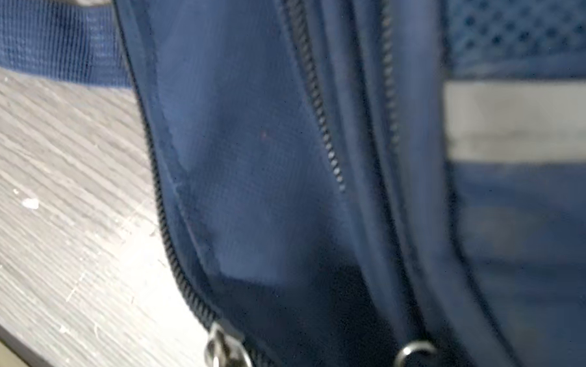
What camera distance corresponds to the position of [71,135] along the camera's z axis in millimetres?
142

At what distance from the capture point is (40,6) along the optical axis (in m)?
0.135

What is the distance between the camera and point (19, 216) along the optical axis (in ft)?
0.508

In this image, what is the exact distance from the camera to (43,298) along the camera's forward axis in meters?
0.158

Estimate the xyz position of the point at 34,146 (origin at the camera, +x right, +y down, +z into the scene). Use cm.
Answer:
(-9.5, -1.3, 14.7)

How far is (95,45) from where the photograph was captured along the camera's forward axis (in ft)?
0.438

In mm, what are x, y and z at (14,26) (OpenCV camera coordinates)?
(-97, -51, 138)

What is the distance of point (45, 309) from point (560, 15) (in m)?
0.176

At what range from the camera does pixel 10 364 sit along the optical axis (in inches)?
6.37

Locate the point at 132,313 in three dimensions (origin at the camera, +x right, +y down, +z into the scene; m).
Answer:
(-0.058, 0.043, 0.148)

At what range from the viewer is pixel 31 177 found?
150 mm

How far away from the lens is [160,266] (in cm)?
14.2

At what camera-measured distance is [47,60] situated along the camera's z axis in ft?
0.452
